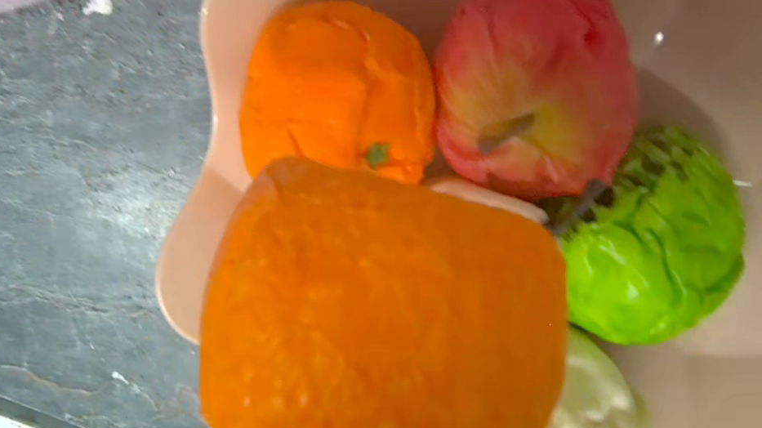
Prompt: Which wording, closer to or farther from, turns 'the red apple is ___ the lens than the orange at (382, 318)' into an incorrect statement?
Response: Closer to

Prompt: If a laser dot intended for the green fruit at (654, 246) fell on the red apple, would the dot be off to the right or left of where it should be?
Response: Left

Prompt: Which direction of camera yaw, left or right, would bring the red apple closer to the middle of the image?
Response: Right

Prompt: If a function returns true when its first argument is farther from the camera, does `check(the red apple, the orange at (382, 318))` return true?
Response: Yes

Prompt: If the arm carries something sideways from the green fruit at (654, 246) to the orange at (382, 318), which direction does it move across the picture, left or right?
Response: Left

